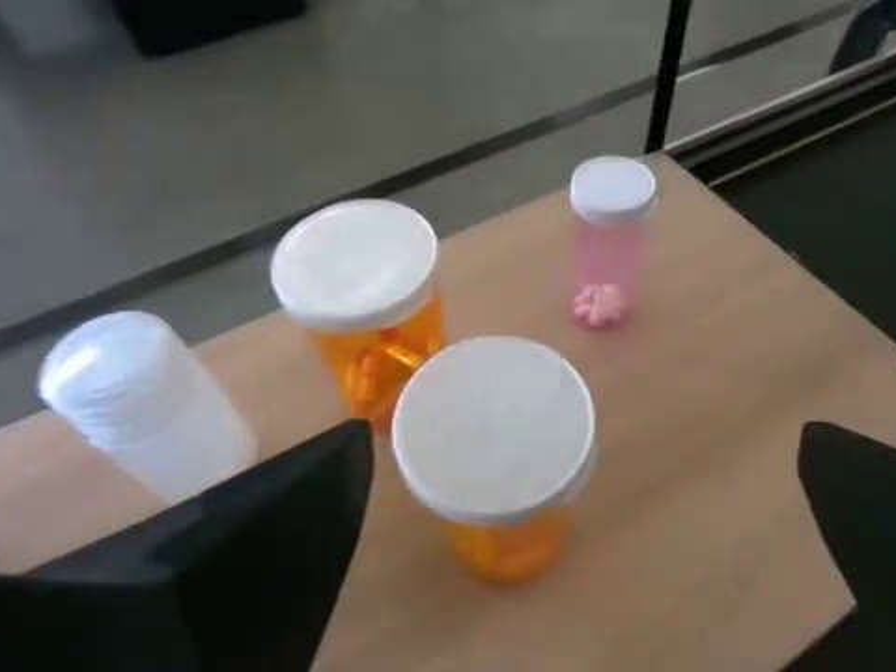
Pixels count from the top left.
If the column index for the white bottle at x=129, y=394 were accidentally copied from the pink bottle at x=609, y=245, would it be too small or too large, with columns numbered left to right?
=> too large
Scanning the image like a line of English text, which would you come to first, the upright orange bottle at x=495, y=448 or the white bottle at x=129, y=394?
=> the white bottle
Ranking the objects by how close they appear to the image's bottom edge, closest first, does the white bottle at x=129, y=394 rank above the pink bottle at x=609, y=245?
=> yes
